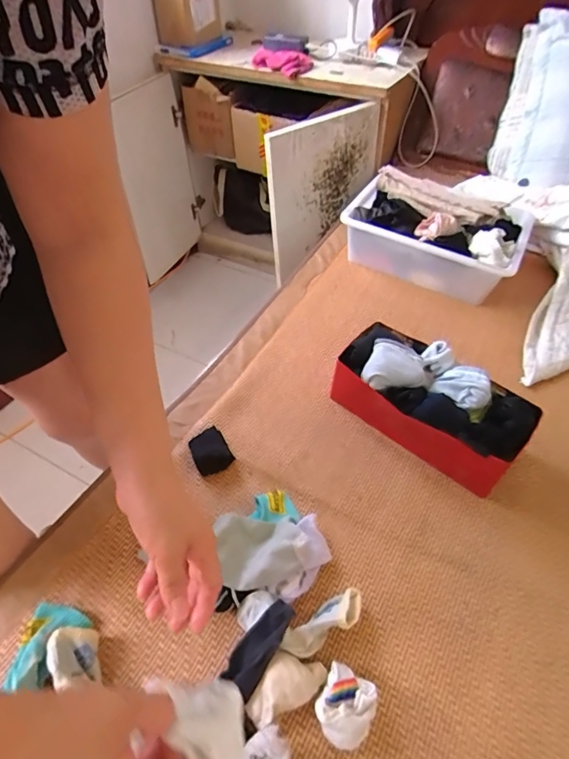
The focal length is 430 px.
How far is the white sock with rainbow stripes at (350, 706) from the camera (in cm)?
43.7
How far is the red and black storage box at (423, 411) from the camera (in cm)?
66.8
